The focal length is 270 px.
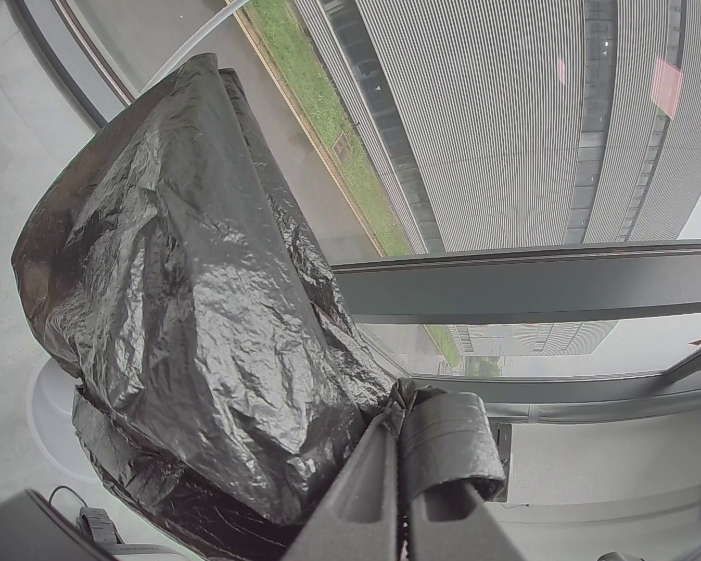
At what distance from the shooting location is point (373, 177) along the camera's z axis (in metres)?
0.57

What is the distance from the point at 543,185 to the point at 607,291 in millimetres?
296

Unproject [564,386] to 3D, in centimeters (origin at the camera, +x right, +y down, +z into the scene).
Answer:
(154.4, 80.9, 152.3)

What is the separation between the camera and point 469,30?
0.872ft

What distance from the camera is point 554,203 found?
1.555ft

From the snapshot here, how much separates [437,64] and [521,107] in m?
0.16

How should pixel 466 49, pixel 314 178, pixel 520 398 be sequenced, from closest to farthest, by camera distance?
pixel 466 49 < pixel 314 178 < pixel 520 398

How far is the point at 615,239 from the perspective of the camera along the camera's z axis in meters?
0.49

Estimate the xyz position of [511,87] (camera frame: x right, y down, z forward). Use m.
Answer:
(0.247, -0.316, 0.326)

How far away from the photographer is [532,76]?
299mm

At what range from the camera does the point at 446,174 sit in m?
0.49

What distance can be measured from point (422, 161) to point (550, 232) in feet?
1.18

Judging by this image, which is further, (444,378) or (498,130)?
(444,378)

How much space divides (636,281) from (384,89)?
69.7cm

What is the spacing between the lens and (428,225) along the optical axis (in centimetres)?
62.5

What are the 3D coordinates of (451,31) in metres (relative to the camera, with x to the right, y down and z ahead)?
(0.127, -0.352, 0.274)

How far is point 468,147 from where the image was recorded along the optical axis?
0.43 m

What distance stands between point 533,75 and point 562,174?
0.23 meters

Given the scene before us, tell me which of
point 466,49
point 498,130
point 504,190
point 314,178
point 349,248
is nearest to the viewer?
point 466,49

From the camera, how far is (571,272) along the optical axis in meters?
0.51

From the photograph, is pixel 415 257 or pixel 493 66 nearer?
pixel 493 66

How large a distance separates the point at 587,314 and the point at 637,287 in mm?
150

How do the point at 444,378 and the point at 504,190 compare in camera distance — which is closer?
the point at 504,190
